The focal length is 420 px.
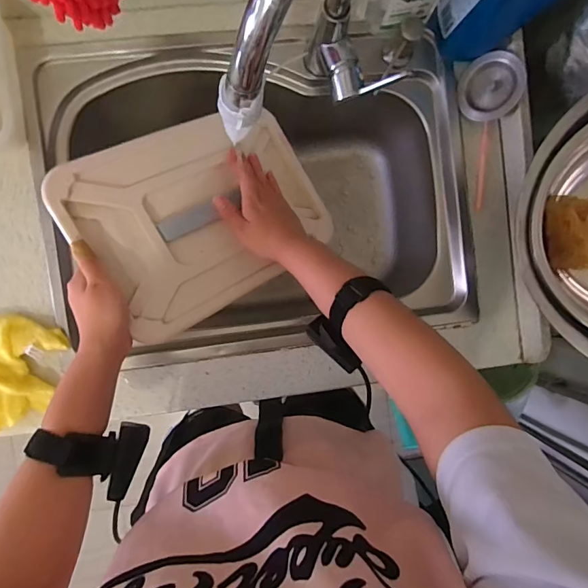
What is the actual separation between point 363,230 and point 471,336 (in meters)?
0.273

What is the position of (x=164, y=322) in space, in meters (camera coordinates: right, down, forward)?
(-0.144, 0.032, 0.465)

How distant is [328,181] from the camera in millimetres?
759

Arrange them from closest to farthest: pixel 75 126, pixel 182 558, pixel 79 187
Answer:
pixel 182 558 → pixel 79 187 → pixel 75 126

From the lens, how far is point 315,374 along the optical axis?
1.912 ft

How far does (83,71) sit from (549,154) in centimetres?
58.9

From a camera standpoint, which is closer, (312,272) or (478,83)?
(312,272)

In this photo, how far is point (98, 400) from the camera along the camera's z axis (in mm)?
402

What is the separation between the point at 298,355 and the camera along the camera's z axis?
58.3cm

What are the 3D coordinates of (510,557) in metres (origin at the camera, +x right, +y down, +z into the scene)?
(0.113, 0.137, 0.218)

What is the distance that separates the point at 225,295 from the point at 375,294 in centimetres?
18.4

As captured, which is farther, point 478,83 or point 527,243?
point 478,83

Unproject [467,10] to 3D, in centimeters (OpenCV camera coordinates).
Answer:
(20.6, -33.7, 49.8)

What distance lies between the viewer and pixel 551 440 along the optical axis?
3.219 ft

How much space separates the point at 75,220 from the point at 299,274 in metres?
0.244

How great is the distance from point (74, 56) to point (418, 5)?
440 mm

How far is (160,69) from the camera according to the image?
567 mm

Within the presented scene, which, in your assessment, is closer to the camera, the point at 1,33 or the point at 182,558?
the point at 182,558

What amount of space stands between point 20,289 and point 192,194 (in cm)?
26.6

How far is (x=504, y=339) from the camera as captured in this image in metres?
0.605

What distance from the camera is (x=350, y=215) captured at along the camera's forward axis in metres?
0.764

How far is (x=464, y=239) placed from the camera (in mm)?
598

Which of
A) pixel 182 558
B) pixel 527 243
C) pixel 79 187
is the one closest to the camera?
pixel 182 558
